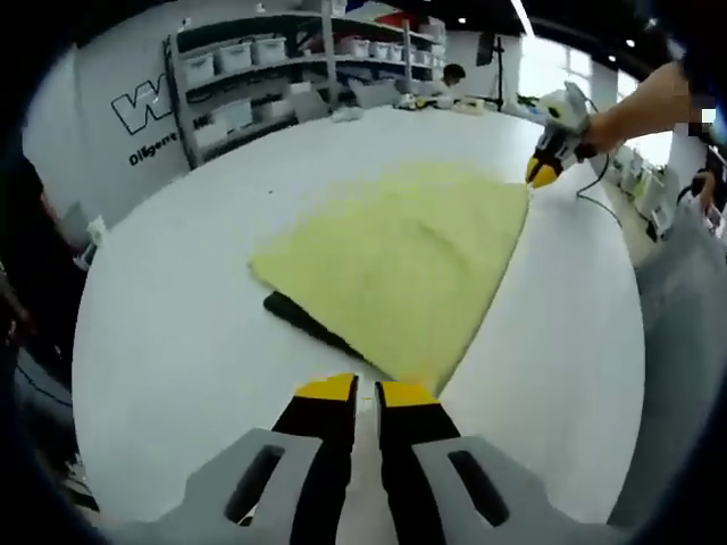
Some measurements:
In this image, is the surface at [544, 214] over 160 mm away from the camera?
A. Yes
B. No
A
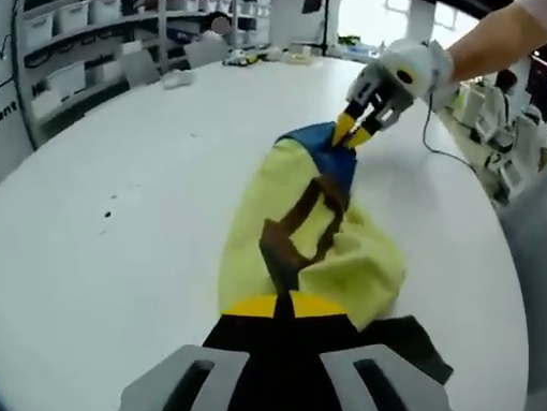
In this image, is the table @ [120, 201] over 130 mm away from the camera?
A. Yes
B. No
A
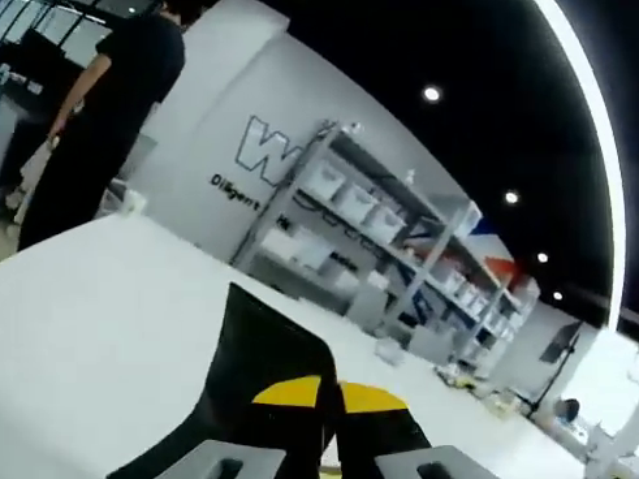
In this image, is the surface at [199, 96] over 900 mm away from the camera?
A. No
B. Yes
B
